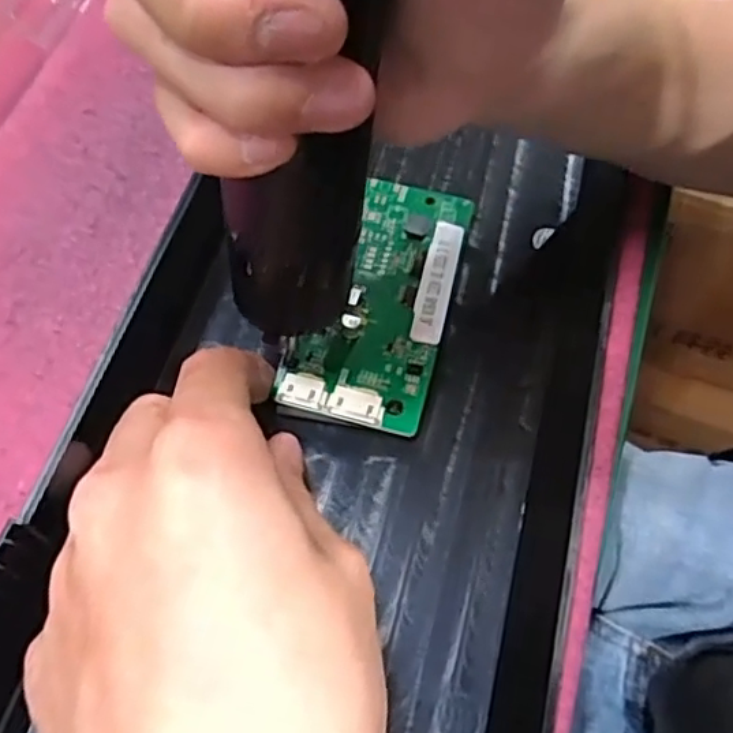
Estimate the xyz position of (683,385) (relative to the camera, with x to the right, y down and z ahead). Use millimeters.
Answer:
(348, 19, 859)

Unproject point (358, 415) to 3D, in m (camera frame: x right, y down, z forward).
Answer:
(-0.002, 0.014, 0.243)

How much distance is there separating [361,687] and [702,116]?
0.187 meters

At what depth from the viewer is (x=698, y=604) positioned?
1.288 feet

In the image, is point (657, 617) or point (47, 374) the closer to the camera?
point (47, 374)

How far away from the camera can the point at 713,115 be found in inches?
9.12

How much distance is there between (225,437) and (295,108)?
7.2cm

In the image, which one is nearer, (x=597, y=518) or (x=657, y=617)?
(x=597, y=518)

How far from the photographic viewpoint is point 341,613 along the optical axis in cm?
16.1

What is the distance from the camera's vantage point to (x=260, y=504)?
165mm

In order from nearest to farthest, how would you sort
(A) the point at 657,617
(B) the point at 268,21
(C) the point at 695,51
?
(B) the point at 268,21 < (C) the point at 695,51 < (A) the point at 657,617

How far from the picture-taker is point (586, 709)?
0.390 metres

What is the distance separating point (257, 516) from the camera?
0.163 metres

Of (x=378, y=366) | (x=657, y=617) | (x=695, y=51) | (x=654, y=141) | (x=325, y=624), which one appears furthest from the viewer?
(x=657, y=617)

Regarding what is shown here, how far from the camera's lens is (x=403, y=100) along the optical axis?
0.582 feet

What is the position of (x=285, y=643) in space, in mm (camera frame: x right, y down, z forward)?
(-15, 50, 149)

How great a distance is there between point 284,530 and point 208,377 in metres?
0.049

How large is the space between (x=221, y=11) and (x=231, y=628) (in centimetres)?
10.8

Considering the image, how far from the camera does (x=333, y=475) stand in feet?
0.805

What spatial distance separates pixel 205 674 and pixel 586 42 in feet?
0.517

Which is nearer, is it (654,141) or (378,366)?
(654,141)

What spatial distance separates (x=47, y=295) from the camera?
27.7 centimetres

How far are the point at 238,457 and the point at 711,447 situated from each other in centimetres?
87.7
